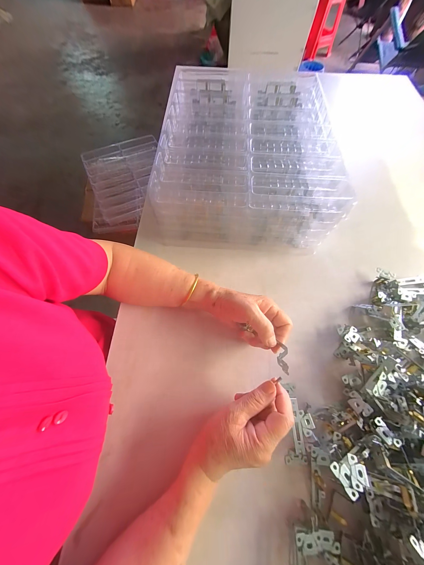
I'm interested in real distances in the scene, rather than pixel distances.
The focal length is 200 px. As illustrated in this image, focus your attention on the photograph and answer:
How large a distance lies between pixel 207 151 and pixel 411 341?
21.00 inches

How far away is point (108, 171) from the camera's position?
2.808 feet

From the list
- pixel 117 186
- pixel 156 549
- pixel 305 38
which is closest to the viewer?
pixel 156 549

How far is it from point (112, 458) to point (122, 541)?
0.268 feet

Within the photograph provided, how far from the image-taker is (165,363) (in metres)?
0.339

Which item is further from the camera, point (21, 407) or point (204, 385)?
point (204, 385)

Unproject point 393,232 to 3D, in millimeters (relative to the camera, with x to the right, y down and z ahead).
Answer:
(435, -121, 469)

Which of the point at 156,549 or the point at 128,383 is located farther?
the point at 128,383

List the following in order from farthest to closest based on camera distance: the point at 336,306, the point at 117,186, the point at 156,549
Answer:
the point at 117,186 → the point at 336,306 → the point at 156,549

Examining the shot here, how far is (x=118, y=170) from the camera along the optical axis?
85.7 centimetres

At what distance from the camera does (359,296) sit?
0.393 meters

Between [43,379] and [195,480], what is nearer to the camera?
[43,379]

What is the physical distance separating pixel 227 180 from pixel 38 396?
39.9 centimetres

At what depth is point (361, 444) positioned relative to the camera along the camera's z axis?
26.6 centimetres

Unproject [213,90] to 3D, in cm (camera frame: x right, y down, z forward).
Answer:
(0.3, -47.5, 48.4)

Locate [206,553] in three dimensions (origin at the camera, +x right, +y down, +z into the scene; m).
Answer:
(-0.007, 0.343, 0.247)

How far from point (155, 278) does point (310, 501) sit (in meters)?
0.393

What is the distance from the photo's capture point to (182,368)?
1.098 ft

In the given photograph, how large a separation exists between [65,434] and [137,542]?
15.1 cm

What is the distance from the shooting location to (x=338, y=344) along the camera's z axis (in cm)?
35.5

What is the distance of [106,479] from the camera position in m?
0.273

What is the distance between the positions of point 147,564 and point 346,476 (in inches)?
9.25

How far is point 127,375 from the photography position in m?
0.334
